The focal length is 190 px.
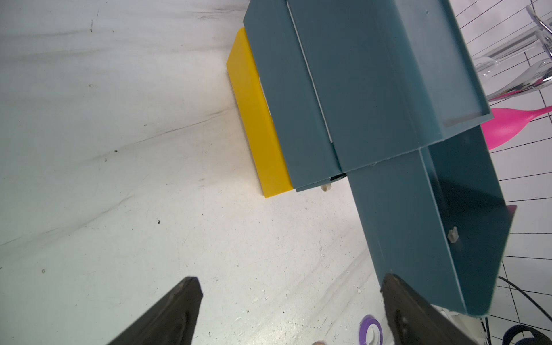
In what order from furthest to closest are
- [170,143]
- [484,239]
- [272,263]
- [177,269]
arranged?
[272,263] → [170,143] → [177,269] → [484,239]

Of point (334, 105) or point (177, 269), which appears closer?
point (334, 105)

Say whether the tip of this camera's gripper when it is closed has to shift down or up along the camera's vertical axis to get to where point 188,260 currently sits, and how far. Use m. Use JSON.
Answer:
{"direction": "down", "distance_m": 0.043}

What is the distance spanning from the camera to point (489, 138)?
0.366 meters

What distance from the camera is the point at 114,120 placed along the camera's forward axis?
0.692 feet

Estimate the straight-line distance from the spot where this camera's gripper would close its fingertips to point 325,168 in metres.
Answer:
0.103

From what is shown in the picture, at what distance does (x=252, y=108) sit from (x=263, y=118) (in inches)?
1.11

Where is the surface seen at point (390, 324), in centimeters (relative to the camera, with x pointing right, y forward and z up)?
(4.8, 8.7, -6.4)

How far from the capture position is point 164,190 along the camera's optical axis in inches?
8.74

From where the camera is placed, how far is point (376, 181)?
0.147 metres

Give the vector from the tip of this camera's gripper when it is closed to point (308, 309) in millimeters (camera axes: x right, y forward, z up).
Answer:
(36, 197, -142)

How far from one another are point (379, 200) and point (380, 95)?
71 millimetres

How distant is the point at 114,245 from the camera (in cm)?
18.9

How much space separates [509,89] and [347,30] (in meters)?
0.486

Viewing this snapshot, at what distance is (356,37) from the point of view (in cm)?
13.4

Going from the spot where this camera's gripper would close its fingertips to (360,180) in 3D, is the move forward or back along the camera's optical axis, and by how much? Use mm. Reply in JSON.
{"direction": "forward", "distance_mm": 62}

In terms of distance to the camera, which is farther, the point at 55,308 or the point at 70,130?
the point at 70,130

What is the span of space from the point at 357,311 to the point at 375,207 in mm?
290

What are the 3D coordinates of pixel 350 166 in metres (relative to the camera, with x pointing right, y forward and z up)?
(0.054, 0.156, 0.005)

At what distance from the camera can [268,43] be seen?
206 millimetres

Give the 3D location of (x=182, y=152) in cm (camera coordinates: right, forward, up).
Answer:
(-12.6, 24.2, 2.4)

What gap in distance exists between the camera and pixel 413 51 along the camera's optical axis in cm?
11.8

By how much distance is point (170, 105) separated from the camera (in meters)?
0.246

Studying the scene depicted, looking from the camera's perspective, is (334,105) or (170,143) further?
(170,143)

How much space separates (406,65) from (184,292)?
0.162 metres

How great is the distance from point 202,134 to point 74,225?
15.0 cm

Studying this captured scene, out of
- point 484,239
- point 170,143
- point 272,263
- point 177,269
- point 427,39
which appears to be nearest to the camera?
point 427,39
